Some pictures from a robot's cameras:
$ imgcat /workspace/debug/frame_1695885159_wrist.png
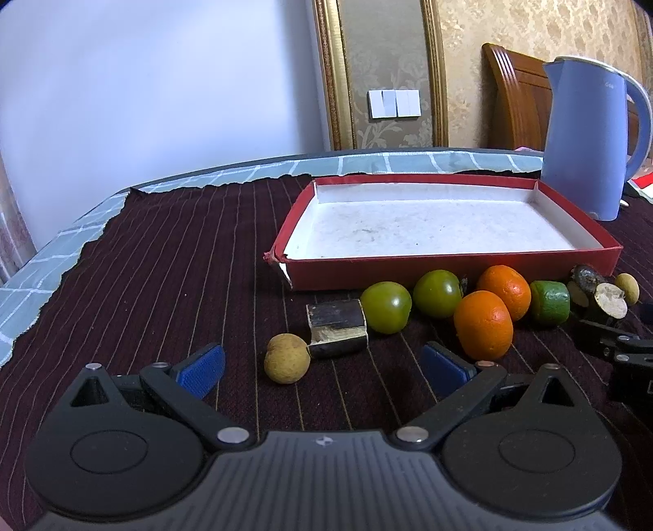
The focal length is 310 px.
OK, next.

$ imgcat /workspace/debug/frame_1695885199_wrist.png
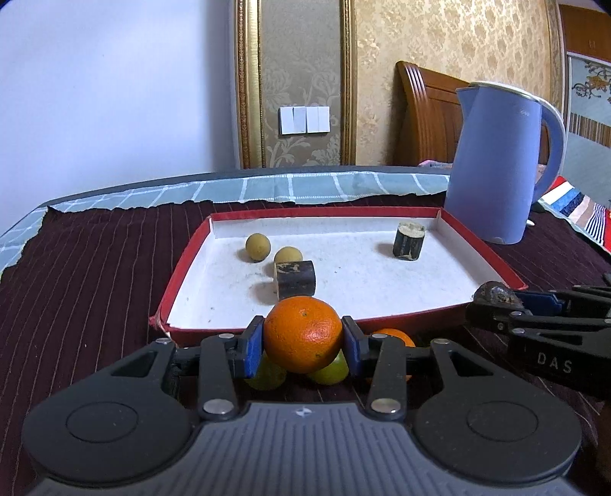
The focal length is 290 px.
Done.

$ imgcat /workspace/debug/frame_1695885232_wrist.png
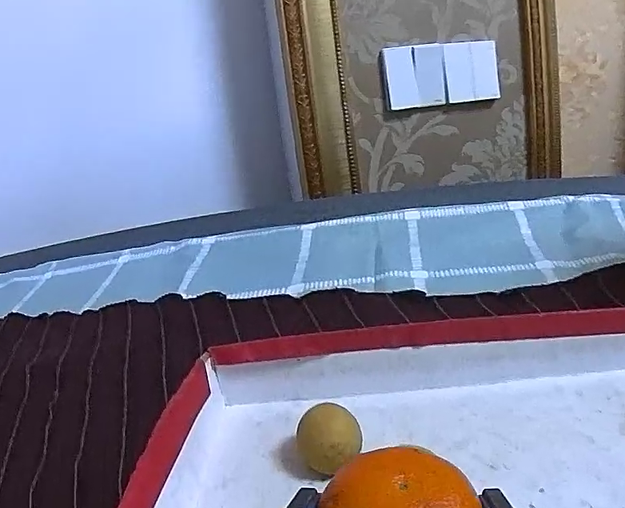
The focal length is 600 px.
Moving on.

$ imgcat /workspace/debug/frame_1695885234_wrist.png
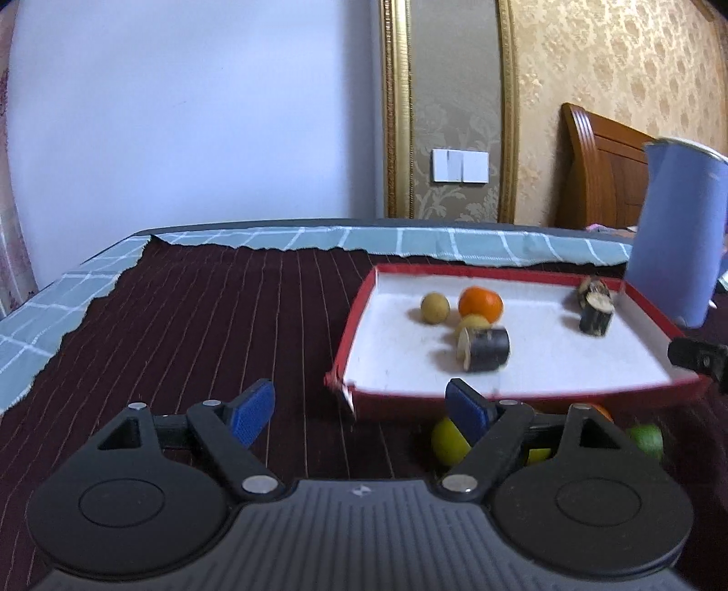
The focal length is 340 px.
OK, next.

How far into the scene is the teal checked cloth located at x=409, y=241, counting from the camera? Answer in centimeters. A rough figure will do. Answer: approx. 55 centimetres
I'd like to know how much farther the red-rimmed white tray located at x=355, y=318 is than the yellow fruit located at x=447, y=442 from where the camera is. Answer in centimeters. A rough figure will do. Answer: approx. 11 centimetres
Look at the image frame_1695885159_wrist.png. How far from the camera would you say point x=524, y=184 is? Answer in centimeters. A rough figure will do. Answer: approx. 34 centimetres
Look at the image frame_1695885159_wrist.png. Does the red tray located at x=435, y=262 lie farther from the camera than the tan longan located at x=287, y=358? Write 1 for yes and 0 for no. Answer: 1
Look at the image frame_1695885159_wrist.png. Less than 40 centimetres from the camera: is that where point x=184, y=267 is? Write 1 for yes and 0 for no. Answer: 1
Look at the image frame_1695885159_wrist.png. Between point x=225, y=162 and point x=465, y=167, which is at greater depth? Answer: point x=225, y=162
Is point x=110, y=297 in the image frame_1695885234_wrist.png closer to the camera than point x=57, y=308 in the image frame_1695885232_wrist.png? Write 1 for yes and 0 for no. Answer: 1
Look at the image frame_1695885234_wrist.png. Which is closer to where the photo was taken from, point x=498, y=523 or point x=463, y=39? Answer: point x=498, y=523
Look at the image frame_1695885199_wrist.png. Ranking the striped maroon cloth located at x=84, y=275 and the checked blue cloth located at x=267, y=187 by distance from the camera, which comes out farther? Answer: the checked blue cloth
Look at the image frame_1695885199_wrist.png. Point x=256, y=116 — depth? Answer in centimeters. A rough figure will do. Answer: approx. 78 centimetres
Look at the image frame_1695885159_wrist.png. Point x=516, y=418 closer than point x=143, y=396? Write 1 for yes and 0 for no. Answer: 1
